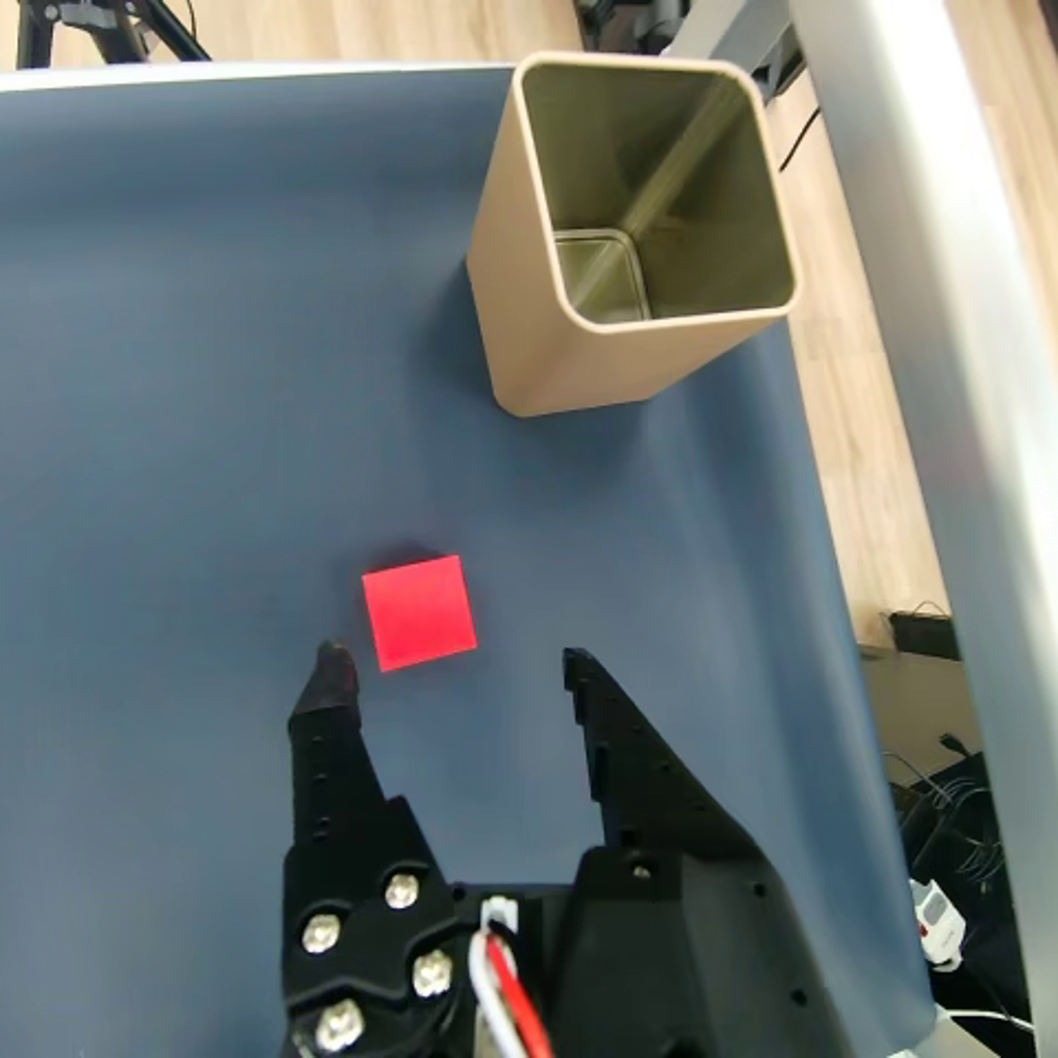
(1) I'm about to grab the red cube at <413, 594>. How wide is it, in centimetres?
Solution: 3.4 centimetres
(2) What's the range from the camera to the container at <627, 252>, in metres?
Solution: 0.221 metres
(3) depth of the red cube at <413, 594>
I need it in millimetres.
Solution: 190 millimetres
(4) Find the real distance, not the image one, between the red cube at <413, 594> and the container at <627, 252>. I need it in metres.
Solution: 0.161 metres
